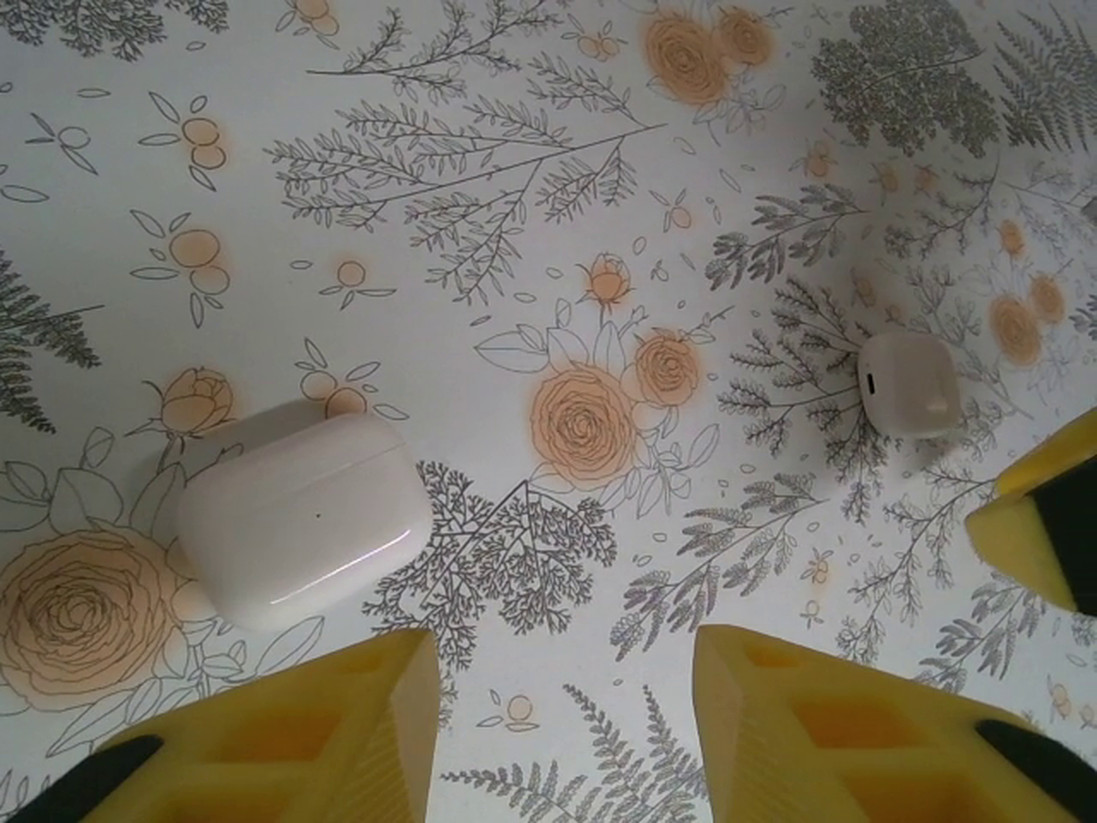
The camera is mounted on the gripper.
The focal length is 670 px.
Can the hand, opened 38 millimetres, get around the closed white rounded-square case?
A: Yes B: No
B
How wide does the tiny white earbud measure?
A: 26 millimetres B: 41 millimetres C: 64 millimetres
B
